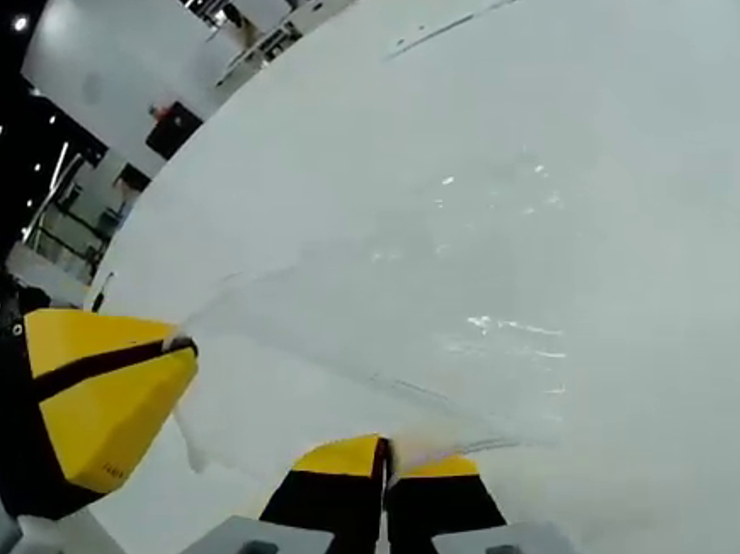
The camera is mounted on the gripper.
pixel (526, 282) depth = 0.158 m
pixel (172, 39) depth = 1.956 m
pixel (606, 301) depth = 0.129 m
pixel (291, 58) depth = 0.787 m
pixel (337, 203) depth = 0.287 m
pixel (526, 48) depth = 0.244 m
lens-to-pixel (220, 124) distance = 0.871 m
